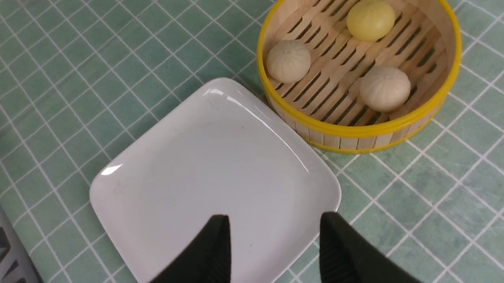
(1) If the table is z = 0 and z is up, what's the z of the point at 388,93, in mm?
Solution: About 70mm
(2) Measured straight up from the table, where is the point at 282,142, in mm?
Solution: About 18mm
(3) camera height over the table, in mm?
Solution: About 413mm
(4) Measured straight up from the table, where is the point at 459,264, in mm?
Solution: About 0mm
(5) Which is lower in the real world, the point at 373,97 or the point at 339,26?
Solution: The point at 339,26
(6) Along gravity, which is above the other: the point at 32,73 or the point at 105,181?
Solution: The point at 105,181
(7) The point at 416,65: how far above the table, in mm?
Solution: About 36mm
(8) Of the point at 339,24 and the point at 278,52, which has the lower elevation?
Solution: The point at 339,24
